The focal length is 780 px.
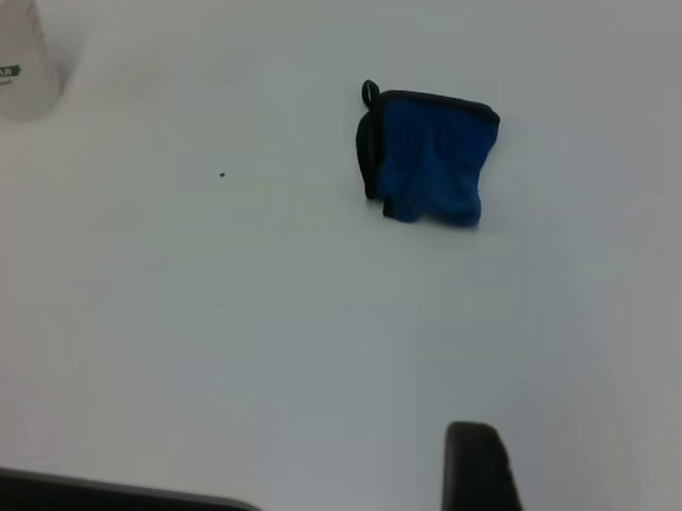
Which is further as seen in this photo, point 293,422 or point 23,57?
point 23,57

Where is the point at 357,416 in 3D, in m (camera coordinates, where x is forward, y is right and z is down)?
(0.502, 0.010, 0.103)

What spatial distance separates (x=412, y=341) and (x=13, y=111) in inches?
14.56

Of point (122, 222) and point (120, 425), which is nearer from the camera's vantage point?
point (120, 425)

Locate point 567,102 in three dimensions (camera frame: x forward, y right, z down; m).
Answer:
(0.634, 0.180, -0.122)

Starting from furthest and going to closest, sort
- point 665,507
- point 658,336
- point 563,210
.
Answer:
1. point 563,210
2. point 658,336
3. point 665,507

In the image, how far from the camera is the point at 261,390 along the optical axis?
0.51m

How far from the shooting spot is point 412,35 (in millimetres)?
680

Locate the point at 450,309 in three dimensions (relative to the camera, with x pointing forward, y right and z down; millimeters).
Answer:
(540, 75, 37)

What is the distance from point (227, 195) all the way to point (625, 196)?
295 millimetres

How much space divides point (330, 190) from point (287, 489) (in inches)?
8.94

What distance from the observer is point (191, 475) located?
0.48m

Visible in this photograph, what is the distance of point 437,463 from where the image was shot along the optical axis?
0.48m

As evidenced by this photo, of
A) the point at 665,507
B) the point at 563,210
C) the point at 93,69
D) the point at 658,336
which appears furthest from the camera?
the point at 93,69

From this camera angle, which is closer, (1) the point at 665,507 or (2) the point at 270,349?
(1) the point at 665,507

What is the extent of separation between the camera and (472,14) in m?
0.69

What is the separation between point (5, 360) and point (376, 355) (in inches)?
9.84

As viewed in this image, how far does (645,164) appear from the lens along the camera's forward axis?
59.8cm

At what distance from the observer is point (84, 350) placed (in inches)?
20.97

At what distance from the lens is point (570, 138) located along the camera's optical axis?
0.61 m

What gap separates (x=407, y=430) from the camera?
0.50 meters

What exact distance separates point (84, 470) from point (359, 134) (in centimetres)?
30.8
